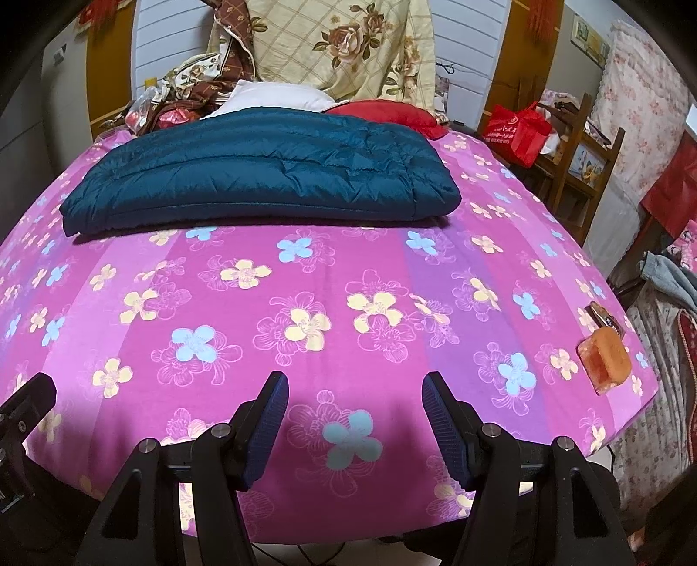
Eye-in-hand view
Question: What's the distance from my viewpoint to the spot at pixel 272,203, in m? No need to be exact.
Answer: I'd say 0.25 m.

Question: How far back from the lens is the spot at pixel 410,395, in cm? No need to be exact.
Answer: Close to 18 cm.

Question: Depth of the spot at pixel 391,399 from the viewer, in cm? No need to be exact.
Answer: Maybe 17 cm.

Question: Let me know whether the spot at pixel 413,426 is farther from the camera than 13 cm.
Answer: Yep

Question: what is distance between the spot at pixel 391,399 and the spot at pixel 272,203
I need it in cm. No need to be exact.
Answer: 21 cm

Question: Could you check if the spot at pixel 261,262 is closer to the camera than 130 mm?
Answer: Nope

